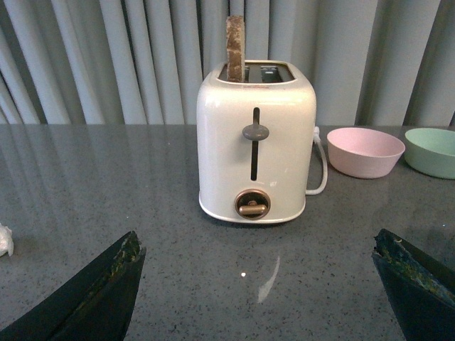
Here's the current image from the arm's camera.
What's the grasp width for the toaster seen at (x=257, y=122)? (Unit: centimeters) 12 cm.
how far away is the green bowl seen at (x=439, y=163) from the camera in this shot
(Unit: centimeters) 42 cm.
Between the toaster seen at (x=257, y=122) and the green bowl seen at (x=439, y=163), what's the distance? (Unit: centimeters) 33 cm.
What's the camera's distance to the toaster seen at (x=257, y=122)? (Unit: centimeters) 27 cm.
